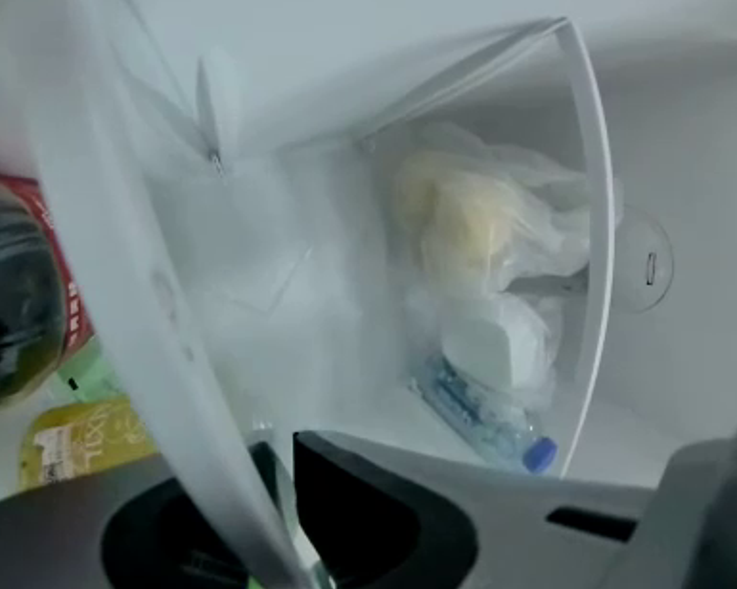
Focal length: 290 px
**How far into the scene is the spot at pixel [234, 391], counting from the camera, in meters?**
0.356 meters

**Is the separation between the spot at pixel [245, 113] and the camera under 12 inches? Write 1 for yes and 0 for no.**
1

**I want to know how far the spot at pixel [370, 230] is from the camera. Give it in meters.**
0.396 meters

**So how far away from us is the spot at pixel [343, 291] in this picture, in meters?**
0.400 meters

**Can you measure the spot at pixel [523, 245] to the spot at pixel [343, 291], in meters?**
0.224 meters

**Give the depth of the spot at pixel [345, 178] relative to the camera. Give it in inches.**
14.3 inches

